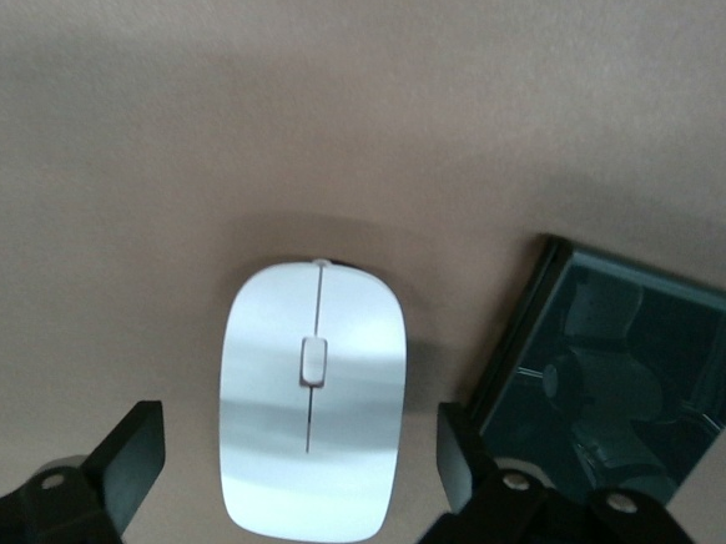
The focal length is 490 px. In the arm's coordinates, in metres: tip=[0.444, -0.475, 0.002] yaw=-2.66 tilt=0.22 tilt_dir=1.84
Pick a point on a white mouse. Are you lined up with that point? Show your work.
White mouse: at (313, 402)
Spot straight below the gripper: (300, 432)
Offset right in the image ≈ 0.006 m
Offset up in the image ≈ 0.023 m
Image right, in the arm's axes = (cos(yaw), sin(yaw)) = (cos(-2.66), sin(-2.66)) = (-0.886, -0.463)
Image up, in the arm's axes = (-sin(yaw), cos(yaw)) = (0.463, -0.886)
Move = offset right × image right + offset up × image up = 0.006 × (-0.886, -0.463) + 0.023 × (0.463, -0.886) = (0.005, -0.023) m
Goal = tip + move = (0.444, -0.475) + (0.005, -0.023) = (0.449, -0.498) m
Length of the move = √(0.005² + (-0.023)²) = 0.024 m
Lined up (within 0.02 m)? 0.024 ≥ 0.02, so no
